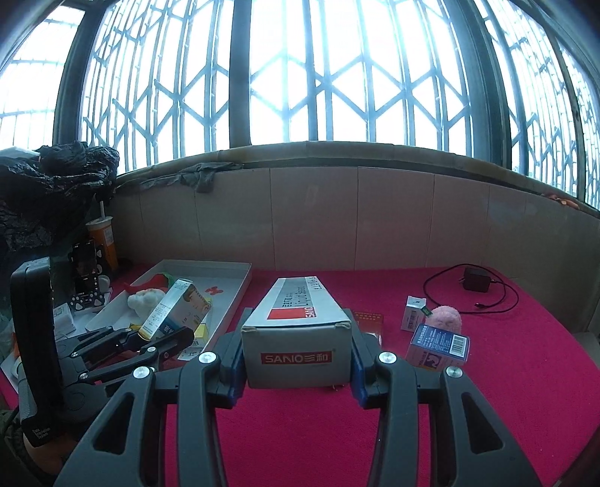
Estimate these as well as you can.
**Question:** If you measured straight from pixel column 252, row 299 to pixel column 252, row 292 with a ruler, what would you get, in cm? Roughly is fine.
**Answer:** 3

**Question:** Tell me the distance from the viewpoint to pixel column 417, row 436. (in cm) Roughly is fine.
**Answer:** 4

**Question:** Tell me how far it is between pixel column 396, row 372 and pixel column 168, row 318. (in cm) Roughly is fine.
**Answer:** 18

**Question:** Is pixel column 396, row 372 less than 9cm out from the lens? Reply YES or NO.
**Answer:** YES

**Question:** Camera distance of pixel column 168, row 318, in cm? Roughly is fine.
**Answer:** 17

**Question:** Which is nearest the camera out of pixel column 252, row 299 and pixel column 359, row 102?
**Answer:** pixel column 252, row 299

**Question:** Now determine: pixel column 198, row 314 or pixel column 252, row 292, which is farther from the camera?
**Answer:** pixel column 252, row 292

